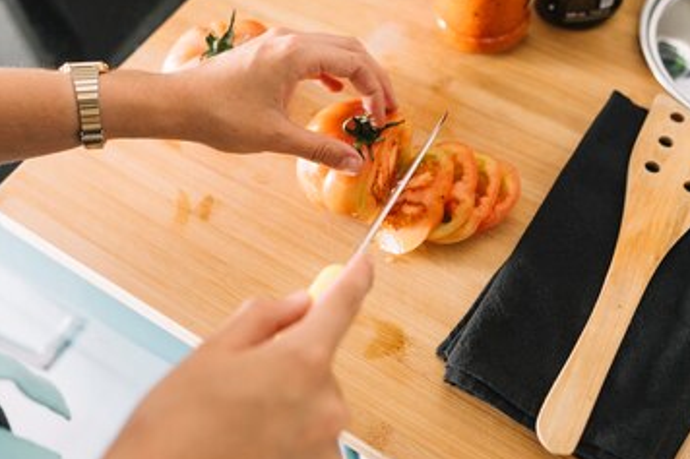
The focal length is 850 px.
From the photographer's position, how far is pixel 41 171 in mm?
824

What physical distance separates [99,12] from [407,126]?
0.41 m

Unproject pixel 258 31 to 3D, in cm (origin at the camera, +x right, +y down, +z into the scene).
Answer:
(-9, -20, 86)

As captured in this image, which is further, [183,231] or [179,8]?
[179,8]

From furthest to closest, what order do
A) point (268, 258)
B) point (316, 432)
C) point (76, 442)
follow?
point (76, 442) > point (268, 258) > point (316, 432)

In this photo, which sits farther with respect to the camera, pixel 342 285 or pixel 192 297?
pixel 192 297

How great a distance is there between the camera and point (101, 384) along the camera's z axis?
1.11 m

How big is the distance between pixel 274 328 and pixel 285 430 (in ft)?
0.21

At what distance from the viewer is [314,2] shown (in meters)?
0.93

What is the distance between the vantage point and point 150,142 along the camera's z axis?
0.83m

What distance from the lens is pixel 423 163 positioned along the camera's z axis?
0.75 metres

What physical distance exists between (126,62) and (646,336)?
58 cm

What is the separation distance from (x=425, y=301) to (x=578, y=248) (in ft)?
0.44

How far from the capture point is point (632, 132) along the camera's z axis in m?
0.77

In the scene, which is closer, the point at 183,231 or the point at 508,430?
the point at 508,430

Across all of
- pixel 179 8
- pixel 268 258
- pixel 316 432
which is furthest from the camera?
pixel 179 8

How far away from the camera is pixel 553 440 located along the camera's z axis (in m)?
0.62

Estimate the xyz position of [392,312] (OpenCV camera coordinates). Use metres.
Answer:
(0.04, 0.07, 0.72)

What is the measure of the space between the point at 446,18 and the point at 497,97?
101mm

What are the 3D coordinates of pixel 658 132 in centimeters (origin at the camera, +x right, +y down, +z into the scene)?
(28, -9, 75)

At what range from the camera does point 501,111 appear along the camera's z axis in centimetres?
83

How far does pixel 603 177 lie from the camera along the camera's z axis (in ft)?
2.45

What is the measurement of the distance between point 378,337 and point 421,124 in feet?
0.75
